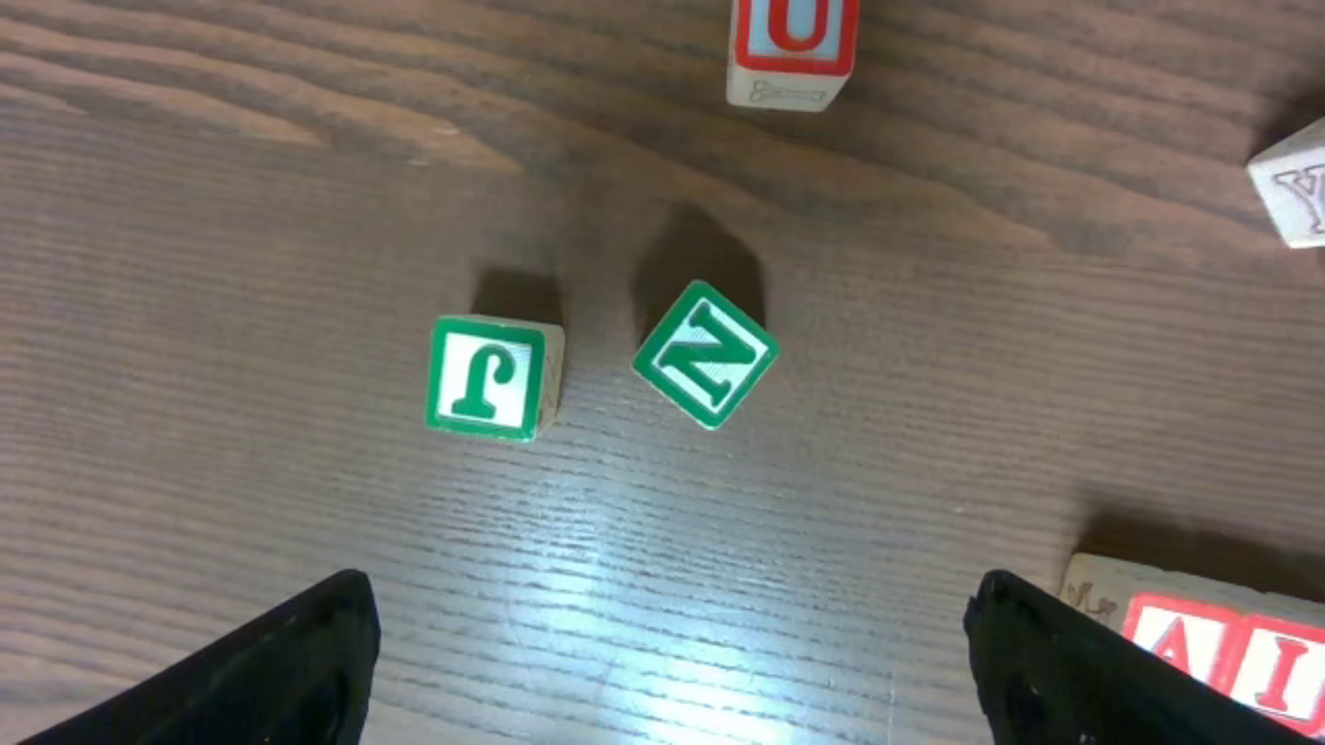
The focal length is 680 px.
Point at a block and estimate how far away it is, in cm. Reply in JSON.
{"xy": [493, 373], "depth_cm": 17.6}
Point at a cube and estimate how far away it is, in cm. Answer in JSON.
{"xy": [793, 34], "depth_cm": 16.7}
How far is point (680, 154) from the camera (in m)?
0.200
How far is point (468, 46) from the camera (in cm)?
19.8
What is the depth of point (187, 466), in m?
0.212
